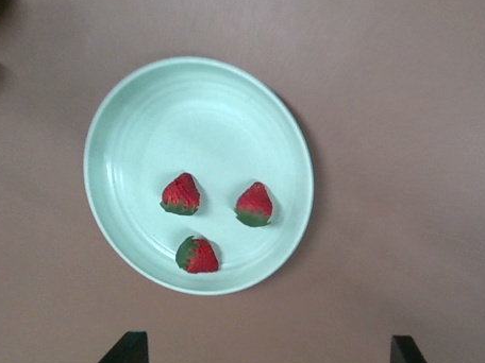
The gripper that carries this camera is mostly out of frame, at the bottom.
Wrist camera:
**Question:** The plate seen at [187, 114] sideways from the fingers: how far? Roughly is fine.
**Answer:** left: 3in

